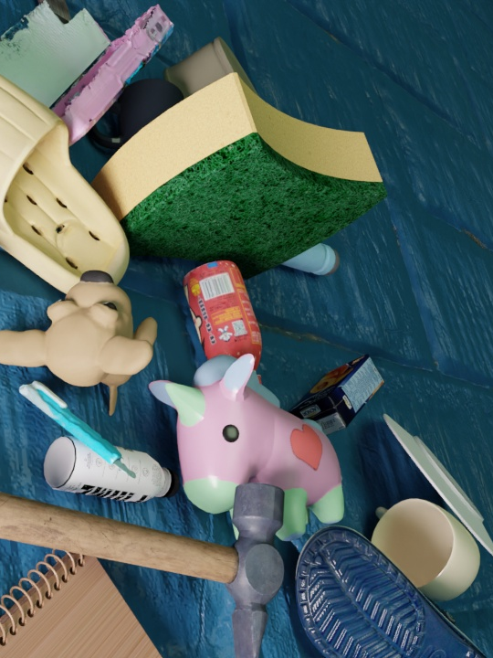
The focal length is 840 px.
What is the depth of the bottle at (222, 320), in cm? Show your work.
Edge pixels: (217, 261), (254, 369)
Actual size: about 11.3 cm
Size in pixels = sqrt((254 - 217)^2 + (369 - 261)^2) = 114 px
Depth = focal length * actual size / size in pixels = 840 * 11.3 / 114 = 83.3 cm
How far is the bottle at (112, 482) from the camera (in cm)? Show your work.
Edge pixels: (44, 459), (177, 484)
Actual size: about 10.7 cm
Size in pixels = sqrt((177 - 44)^2 + (484 - 459)^2) = 135 px
Depth = focal length * actual size / size in pixels = 840 * 10.7 / 135 = 66.6 cm
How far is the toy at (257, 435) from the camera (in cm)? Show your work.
Edge pixels: (214, 357), (287, 541)
Actual size: about 18.1 cm
Size in pixels = sqrt((287 - 214)^2 + (541 - 357)^2) = 198 px
Depth = focal length * actual size / size in pixels = 840 * 18.1 / 198 = 76.8 cm
